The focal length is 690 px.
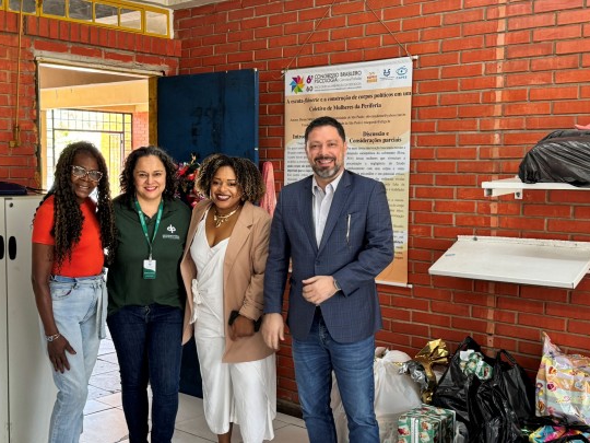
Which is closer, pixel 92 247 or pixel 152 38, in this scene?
pixel 92 247

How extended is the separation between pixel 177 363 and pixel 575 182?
1926 millimetres

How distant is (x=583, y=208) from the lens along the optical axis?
322cm

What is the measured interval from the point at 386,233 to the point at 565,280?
0.78m

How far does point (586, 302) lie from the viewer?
323cm

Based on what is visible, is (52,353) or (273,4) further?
(273,4)

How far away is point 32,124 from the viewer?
4.14m

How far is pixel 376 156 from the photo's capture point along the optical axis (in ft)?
12.8

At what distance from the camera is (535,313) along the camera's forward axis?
11.1ft

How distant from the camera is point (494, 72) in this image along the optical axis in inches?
136

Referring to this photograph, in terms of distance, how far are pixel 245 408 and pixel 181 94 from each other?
7.66 feet

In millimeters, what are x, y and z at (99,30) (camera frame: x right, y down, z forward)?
(-1269, -1245, 4443)

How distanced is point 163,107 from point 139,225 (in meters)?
1.89

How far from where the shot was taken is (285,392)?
175 inches

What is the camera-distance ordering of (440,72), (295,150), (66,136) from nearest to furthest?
(440,72) < (295,150) < (66,136)

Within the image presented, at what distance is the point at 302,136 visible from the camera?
13.9ft

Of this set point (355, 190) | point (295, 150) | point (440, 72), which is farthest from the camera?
point (295, 150)

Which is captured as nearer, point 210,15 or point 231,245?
point 231,245

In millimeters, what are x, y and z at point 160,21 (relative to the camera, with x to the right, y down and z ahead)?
(-970, -1438, 4918)

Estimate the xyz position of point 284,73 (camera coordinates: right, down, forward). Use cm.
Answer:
(-7, -92, 430)

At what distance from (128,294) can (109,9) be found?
237cm

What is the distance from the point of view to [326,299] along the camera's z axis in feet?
8.89

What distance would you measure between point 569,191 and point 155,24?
3.10m
